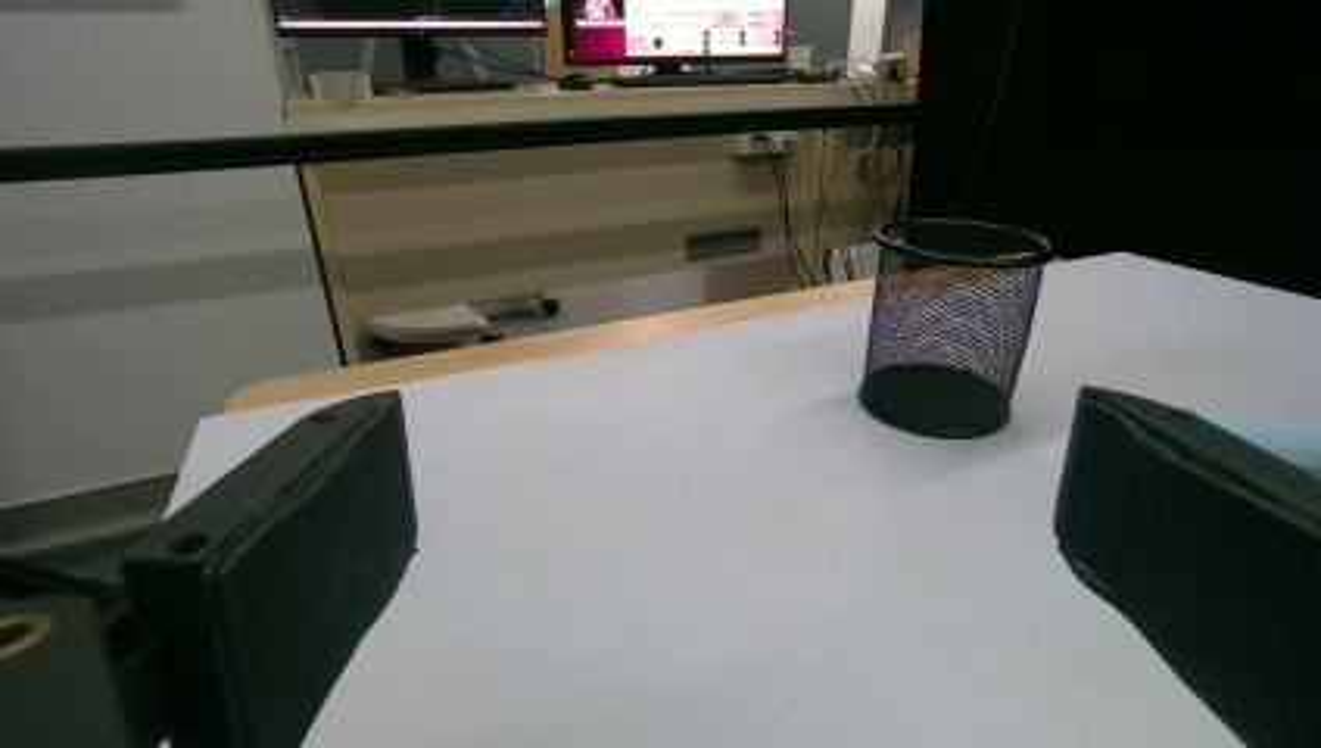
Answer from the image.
The cup: how long? (in cm) No need to be exact. Number only.
Answer: 12
